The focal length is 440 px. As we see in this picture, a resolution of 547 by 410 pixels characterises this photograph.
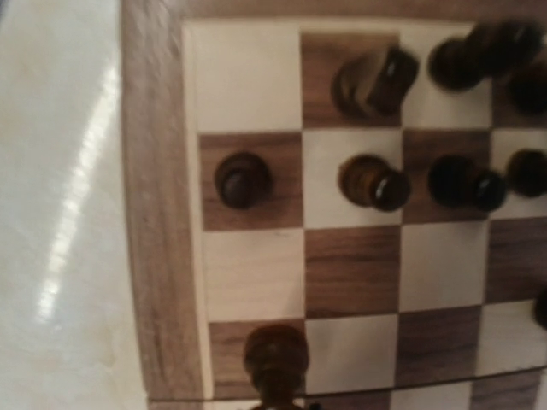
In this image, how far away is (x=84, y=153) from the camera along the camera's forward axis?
5.89 inches

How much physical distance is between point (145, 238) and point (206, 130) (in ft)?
0.124

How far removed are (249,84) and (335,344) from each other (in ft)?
0.281

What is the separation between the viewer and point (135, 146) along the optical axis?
12.6 cm

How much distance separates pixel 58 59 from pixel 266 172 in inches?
3.51

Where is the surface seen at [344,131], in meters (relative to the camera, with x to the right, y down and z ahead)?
(0.022, -0.022, 0.127)

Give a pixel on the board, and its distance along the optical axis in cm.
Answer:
(257, 273), 13.3 cm

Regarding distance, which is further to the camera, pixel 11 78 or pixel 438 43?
pixel 11 78

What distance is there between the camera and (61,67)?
0.473 feet

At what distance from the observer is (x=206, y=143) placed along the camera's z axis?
12.6cm

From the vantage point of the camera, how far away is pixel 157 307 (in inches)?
5.25

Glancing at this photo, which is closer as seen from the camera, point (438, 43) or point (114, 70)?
point (438, 43)

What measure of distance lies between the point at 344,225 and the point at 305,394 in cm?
5.9

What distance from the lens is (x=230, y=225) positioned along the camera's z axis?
0.427ft

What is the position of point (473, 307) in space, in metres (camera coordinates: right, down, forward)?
(0.069, 0.035, 0.137)

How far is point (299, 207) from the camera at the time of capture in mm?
130

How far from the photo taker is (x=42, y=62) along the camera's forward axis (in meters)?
0.144
